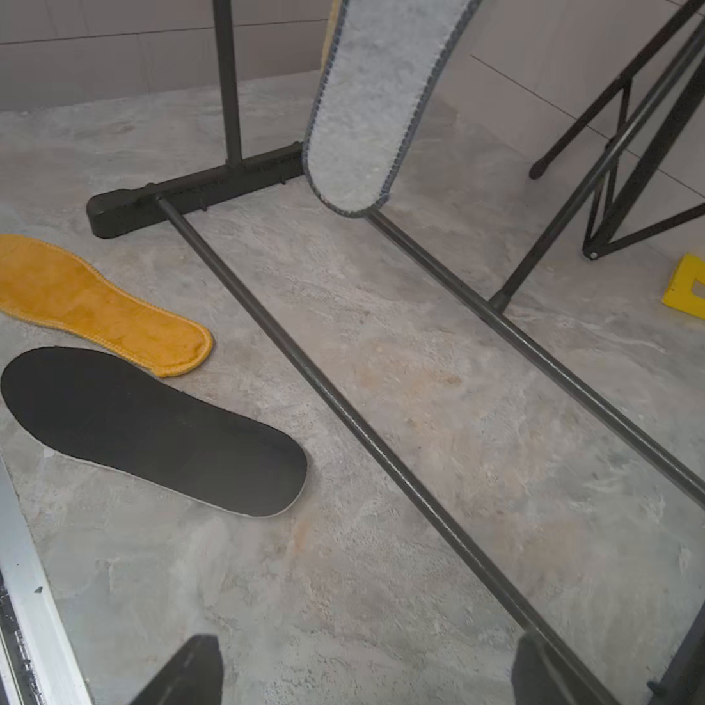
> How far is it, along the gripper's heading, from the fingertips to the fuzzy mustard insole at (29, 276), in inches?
I'd say 13 in.
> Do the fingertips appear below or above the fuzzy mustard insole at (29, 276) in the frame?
The fingertips appear below the fuzzy mustard insole at (29, 276) in the frame.
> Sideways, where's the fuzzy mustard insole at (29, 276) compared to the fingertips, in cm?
Looks like 29 cm to the left.
